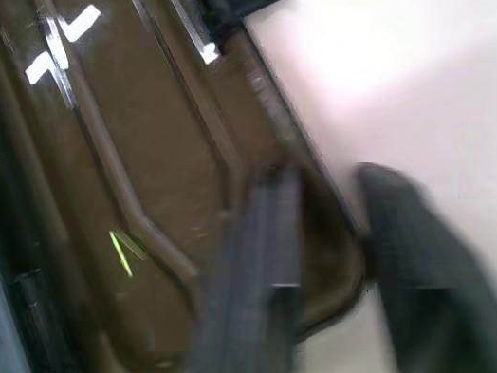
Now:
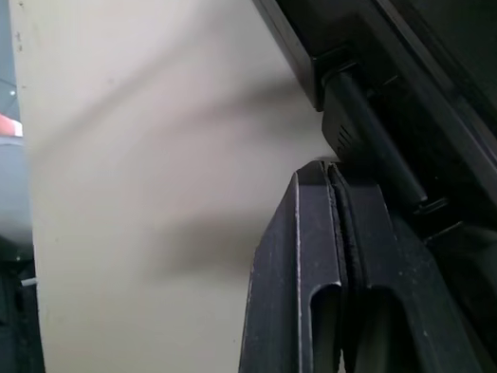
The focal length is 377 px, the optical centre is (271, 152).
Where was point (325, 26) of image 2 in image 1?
out of view
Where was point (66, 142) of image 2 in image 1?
out of view
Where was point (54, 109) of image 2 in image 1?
out of view
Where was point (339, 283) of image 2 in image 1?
on the gripper
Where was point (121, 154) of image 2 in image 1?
out of view
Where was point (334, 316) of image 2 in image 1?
on the gripper
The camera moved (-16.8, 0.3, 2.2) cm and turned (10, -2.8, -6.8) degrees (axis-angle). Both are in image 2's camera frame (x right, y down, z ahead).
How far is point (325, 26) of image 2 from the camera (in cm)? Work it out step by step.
Match in image 1: out of view, so can't triangulate
Estimated depth ≈ 8.4 cm
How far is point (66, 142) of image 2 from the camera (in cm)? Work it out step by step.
Match in image 1: out of view, so can't triangulate
Estimated depth ≈ 11.8 cm
